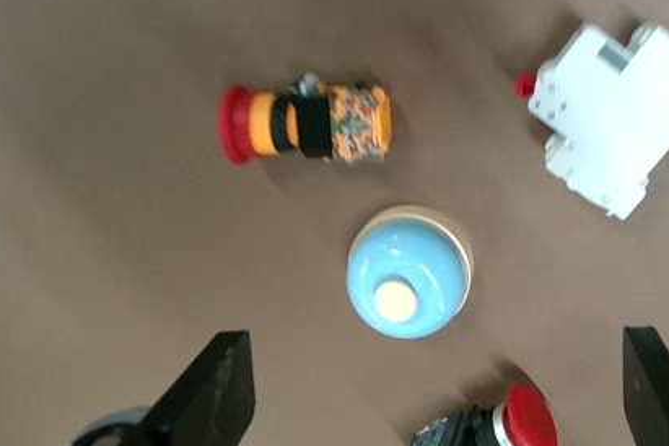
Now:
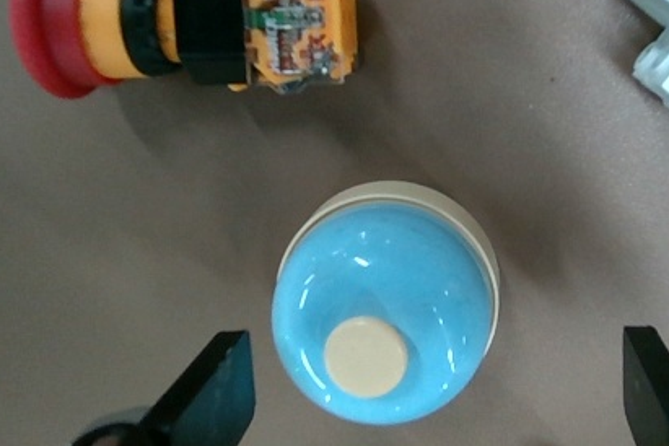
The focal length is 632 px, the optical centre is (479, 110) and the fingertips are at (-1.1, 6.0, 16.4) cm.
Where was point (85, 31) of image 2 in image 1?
[251, 131]
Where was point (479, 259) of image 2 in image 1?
[458, 251]
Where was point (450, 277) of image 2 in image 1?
[441, 261]
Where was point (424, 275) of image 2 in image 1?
[427, 259]
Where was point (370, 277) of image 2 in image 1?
[399, 260]
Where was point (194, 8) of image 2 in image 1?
[306, 123]
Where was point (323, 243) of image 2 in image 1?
[374, 241]
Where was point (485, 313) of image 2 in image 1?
[461, 280]
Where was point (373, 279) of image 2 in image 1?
[400, 261]
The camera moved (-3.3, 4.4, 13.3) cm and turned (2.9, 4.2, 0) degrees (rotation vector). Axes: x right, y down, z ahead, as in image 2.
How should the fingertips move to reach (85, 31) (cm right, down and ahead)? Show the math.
In image 1: (251, 131)
Lens distortion: small
Corrected for the turn = (251, 131) rotated by (-2.9, -4.2, 0) degrees = (196, 164)
Parallax in y = 164 − 31 = 133 px
Pixels from centre = 164 − 110 = 54 px
Depth = (focal length × move down − pixels from centre × move ahead) / parallax = (632 × 4.4 − 54 × 13.3) / 133 = (2780.8 − 718.2) / 133 = 2062.6 / 133 = 15.5 cm
Right of the camera = (x − centre x) × depth / focal length = (85 − 479) × 15.5 / 632 = -9.7 cm
Down from the camera = (y − centre y) × depth / focal length = (31 − 110) × 15.5 / 632 = -1.9 cm
From the fingertips = (right, down, depth) − fingertips = (-9.7, -1.9, 15.5) − (-1.1, 6.0, 16.4) = (-8.6, -7.9, -0.9) cm
If I closed now, would that point be between the fingertips? no
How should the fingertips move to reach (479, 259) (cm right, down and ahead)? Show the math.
In image 1: (458, 251)
Lens distortion: small
Corrected for the turn = (458, 251) rotated by (-2.9, -4.2, 0) degrees = (411, 286)
Parallax in x = 411 − 479 = -68 px
Pixels from centre = 411 − 479 = -68 px
Depth = (focal length × move right − pixels from centre × move ahead) / parallax = (632 × (-3.3) − (-68) × 13.3) / (-68) = (-2085.6 − (-904.4)) / (-68) = -1181.2 / (-68) = 17.4 cm
Right of the camera = (x − centre x) × depth / focal length = (479 − 479) × 17.4 / 632 = 0.0 cm
Down from the camera = (y − centre y) × depth / focal length = (259 − 110) × 17.4 / 632 = 4.1 cm
From the fingertips = (right, down, depth) − fingertips = (0.0, 4.1, 17.4) − (-1.1, 6.0, 16.4) = (1.1, -1.9, 1.0) cm
If I closed now, would that point be between the fingertips? maybe
